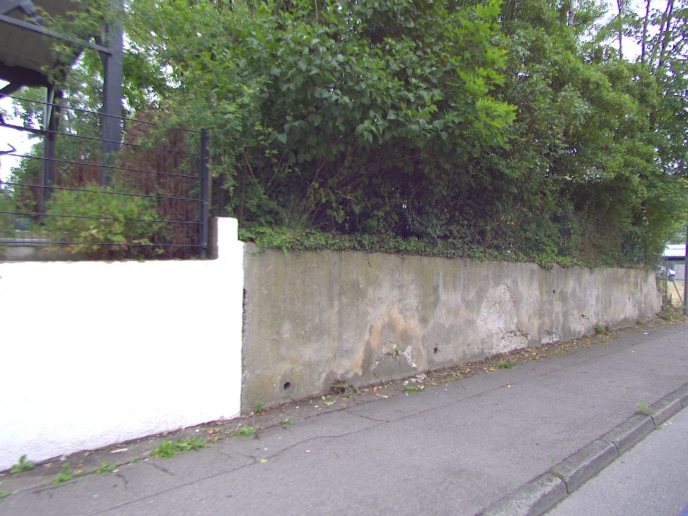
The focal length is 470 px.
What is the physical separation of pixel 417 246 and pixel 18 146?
5154mm

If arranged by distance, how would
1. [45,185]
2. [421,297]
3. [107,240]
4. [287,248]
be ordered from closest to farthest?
1. [107,240]
2. [287,248]
3. [421,297]
4. [45,185]

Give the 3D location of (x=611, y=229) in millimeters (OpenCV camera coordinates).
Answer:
(6168, -645, 10979)

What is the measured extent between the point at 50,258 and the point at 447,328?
4.81 m

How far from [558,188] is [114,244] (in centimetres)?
855

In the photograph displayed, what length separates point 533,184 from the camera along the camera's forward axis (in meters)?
8.15

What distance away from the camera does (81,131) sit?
141 inches

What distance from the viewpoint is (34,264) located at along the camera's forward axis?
329 centimetres

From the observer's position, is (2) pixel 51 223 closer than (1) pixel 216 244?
Yes

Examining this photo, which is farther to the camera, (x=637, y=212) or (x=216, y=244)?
(x=637, y=212)

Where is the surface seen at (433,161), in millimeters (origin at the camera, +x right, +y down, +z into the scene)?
(1116, -1160, 5890)

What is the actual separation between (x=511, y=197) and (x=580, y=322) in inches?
111

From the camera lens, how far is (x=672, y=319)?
12.5 metres

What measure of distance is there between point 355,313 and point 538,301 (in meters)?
4.39

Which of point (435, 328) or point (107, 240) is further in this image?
point (435, 328)

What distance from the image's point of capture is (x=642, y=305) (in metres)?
12.0

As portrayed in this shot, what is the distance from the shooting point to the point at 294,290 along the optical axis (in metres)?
4.80

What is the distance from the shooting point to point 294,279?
4.81m

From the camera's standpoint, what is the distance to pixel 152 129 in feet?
12.8

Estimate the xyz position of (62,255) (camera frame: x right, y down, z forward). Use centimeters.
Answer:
(-251, -3, 414)

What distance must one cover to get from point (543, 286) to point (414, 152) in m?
4.32

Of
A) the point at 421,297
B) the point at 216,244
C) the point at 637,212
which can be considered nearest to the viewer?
the point at 216,244

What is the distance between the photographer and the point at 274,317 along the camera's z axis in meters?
4.60
